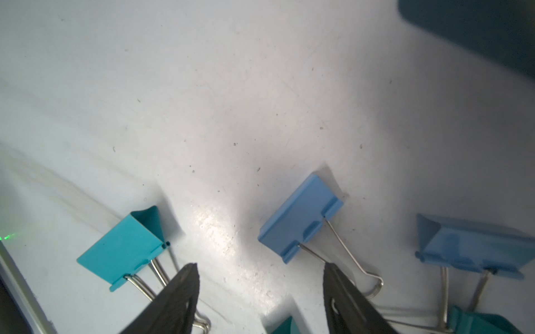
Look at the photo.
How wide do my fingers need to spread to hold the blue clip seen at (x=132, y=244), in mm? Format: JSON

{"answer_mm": 31}

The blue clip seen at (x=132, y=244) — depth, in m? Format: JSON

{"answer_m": 0.123}

